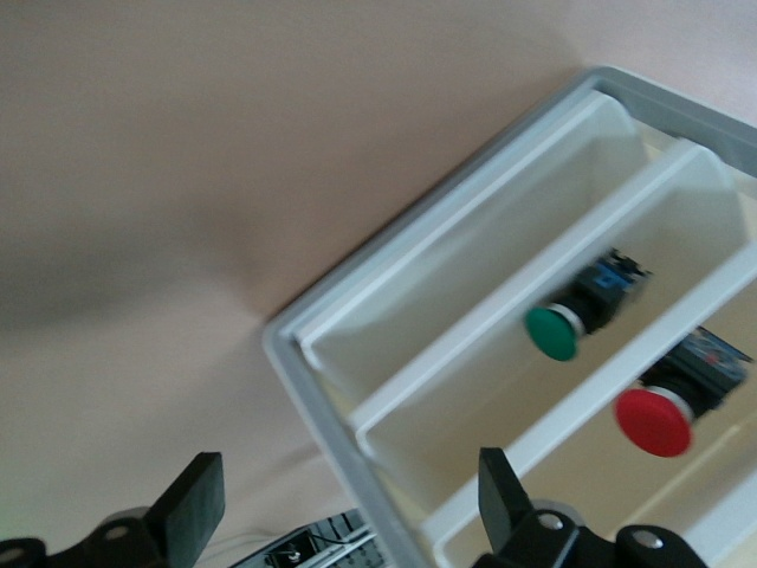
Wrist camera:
[request] To grab the button, do I steer left or right?
[reply] right
